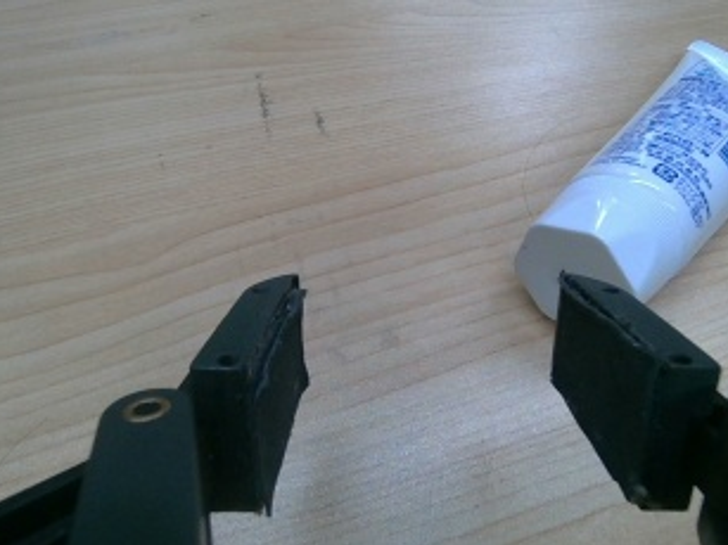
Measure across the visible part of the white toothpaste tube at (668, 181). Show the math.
Actual size ≈ 4.1 cm
Endpoints: (620, 132), (716, 230)
Apparent size = √((716 - 620)² + (230 - 132)²) = 137 px
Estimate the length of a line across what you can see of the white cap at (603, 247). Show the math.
Actual size ≈ 4.5 cm
Endpoints: (542, 309), (661, 190)
Apparent size = √((661 - 542)² + (309 - 190)²) = 168 px
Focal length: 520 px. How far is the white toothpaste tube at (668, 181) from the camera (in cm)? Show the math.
Distance = focal length × actual size / apparent size = 520 × 4.1 / 137 = 15.6 cm
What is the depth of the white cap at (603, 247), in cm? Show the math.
Distance = focal length × actual size / apparent size = 520 × 4.5 / 168 = 13.9 cm
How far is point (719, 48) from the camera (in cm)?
23.2
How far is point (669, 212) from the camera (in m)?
0.134
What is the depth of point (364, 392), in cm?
14.8
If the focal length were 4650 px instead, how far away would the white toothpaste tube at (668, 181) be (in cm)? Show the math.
Distance = focal length × actual size / apparent size = 4650 × 4.1 / 137 = 139.2 cm
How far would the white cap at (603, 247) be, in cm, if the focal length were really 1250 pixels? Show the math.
Distance = focal length × actual size / apparent size = 1250 × 4.5 / 168 = 33.5 cm
